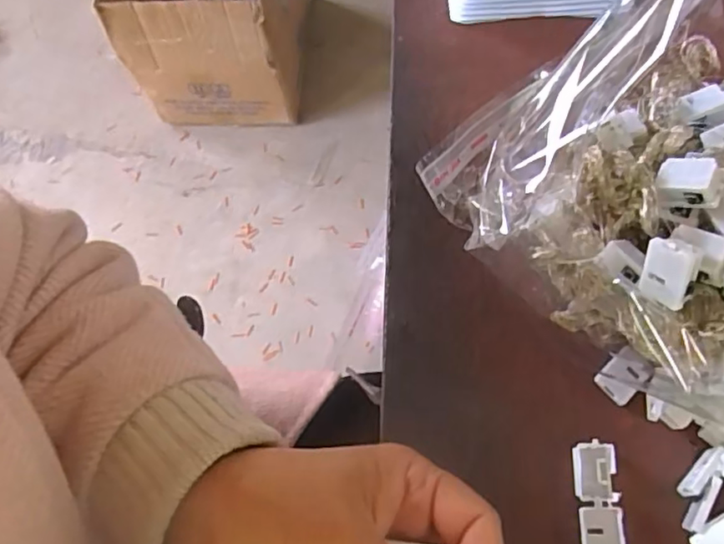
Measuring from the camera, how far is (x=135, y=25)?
40.02 inches

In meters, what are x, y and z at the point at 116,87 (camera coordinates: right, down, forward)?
(-0.531, -0.409, 1.354)

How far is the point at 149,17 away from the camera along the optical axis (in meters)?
1.008

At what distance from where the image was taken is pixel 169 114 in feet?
4.058

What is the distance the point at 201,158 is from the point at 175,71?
18.8 centimetres

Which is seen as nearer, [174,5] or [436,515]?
[436,515]

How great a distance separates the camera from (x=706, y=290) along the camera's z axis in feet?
0.832

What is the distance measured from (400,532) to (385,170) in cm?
96.9

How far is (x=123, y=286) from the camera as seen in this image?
0.341 meters

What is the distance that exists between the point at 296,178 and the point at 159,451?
38.61 inches

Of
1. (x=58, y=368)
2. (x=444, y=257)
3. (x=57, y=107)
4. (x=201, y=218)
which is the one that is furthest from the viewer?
(x=57, y=107)

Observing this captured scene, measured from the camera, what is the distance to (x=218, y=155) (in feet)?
4.064

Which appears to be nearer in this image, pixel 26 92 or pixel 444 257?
pixel 444 257

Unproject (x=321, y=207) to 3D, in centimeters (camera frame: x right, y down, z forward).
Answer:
(-7.6, -12.8, 117.6)

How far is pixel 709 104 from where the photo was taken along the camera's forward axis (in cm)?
27.5

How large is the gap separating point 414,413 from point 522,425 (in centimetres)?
5.5

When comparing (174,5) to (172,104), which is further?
(172,104)

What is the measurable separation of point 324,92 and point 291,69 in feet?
0.415

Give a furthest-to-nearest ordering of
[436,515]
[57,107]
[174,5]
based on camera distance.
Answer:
[57,107] → [174,5] → [436,515]

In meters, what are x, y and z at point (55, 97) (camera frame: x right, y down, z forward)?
(-0.657, -0.384, 1.361)

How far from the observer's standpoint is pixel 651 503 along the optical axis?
0.283 metres

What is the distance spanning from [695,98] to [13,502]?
33.7 centimetres

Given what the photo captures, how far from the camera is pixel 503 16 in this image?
1.286 feet
